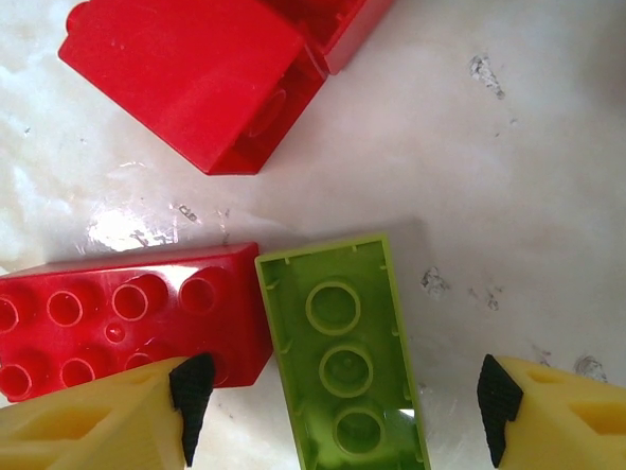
Should a centred tool travel away from or towards the right side of the frame to grab the red lego at 215,51?
[A] towards
[B] away from
Answer: B
Would choosing the red lego at 215,51 be an error if the request was for whichever of the red lego at 215,51 and the lime green lego at 331,295 is further right in the image?
[A] yes
[B] no
Answer: A
